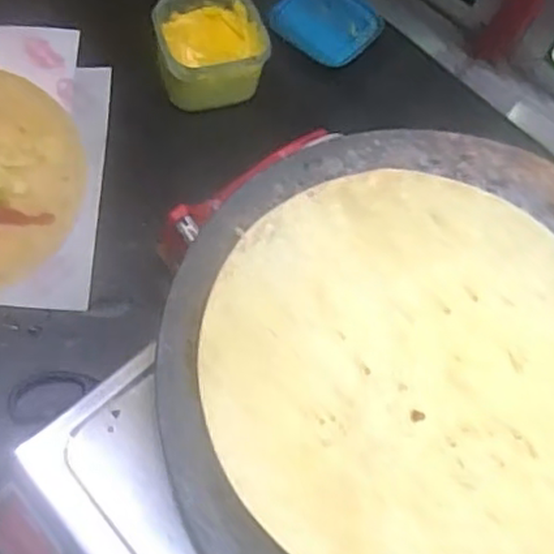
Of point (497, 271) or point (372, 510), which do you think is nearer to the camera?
point (372, 510)

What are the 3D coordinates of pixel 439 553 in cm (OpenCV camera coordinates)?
(8.3, 14.4, 41.8)

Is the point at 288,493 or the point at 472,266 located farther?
the point at 472,266

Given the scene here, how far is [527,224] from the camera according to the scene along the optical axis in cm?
49.9

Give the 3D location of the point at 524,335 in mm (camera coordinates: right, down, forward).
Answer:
(149, 34, 481)

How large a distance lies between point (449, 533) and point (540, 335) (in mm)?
136

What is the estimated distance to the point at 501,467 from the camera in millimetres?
450

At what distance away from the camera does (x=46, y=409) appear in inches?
25.25

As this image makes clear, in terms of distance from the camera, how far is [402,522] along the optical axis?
423 millimetres

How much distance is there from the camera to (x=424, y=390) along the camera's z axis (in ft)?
1.512

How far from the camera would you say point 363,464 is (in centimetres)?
43.3

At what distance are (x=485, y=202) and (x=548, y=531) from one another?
0.194 meters

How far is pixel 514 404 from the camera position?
46.6cm

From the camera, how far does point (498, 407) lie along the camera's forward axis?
465mm

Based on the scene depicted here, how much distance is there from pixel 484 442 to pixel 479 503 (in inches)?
1.39

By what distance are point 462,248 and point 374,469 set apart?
150 mm

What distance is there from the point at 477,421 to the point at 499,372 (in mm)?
34

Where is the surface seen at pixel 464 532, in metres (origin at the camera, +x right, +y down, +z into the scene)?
(0.098, 0.136, 0.427)

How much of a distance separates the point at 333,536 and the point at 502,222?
224 mm

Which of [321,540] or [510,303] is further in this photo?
[510,303]

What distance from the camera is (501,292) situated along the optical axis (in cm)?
48.6
